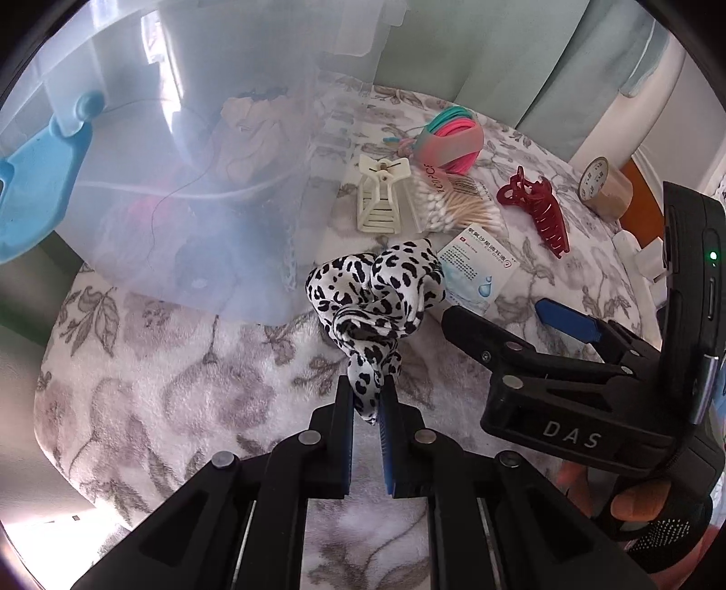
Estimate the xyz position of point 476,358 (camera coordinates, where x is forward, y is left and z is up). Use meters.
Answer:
(0.123, -0.054, -0.022)

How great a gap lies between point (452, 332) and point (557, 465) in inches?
5.13

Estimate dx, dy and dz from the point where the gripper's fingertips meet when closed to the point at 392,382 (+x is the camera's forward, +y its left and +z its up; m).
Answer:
(-0.016, -0.013, 0.005)

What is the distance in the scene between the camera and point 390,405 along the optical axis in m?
0.099

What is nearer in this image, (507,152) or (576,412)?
(576,412)

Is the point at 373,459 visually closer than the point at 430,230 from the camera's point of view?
Yes

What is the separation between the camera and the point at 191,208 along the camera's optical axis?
0.064 meters

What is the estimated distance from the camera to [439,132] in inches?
6.93

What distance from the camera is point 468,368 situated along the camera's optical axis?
16.0 centimetres

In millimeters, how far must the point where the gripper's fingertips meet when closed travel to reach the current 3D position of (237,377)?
68

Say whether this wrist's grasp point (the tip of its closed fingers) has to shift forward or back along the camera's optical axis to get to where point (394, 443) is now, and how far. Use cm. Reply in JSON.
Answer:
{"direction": "back", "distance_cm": 5.2}

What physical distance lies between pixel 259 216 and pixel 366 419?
0.306 feet

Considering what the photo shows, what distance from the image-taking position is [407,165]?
0.170 metres

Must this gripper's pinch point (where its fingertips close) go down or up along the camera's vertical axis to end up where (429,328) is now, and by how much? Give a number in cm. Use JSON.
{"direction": "up", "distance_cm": 2.5}

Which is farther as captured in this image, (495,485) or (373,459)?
(373,459)

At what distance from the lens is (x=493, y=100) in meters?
0.293

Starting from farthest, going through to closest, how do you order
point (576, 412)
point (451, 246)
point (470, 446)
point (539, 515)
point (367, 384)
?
point (451, 246) → point (470, 446) → point (367, 384) → point (576, 412) → point (539, 515)

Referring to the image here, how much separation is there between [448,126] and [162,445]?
0.941ft

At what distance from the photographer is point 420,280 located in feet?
0.379

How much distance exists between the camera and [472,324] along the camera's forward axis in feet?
0.407

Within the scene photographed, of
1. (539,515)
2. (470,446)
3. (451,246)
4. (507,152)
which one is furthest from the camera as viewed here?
(507,152)

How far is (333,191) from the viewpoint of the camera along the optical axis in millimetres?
190

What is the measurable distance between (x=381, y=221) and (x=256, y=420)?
0.496 feet

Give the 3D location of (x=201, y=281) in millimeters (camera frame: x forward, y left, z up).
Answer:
(111, 73, 14)

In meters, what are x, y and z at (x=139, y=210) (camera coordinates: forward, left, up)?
(0.063, 0.071, 0.032)

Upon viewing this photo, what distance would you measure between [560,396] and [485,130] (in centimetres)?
41.0

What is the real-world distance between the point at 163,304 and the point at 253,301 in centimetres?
8.2
